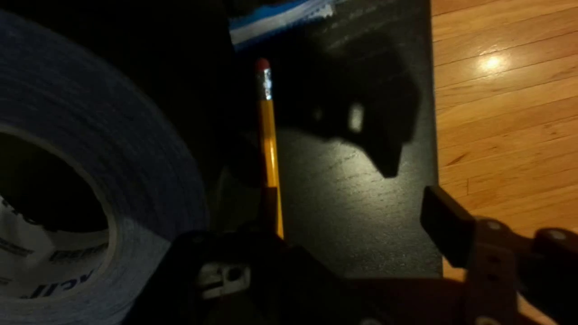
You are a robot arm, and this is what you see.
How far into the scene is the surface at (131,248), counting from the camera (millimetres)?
136 mm
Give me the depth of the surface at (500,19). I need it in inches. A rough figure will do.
35 in
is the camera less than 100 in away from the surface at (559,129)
yes
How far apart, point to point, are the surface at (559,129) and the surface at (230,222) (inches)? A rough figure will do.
48 in
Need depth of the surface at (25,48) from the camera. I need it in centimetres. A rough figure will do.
10 cm
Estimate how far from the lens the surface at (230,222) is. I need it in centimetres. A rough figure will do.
19 cm
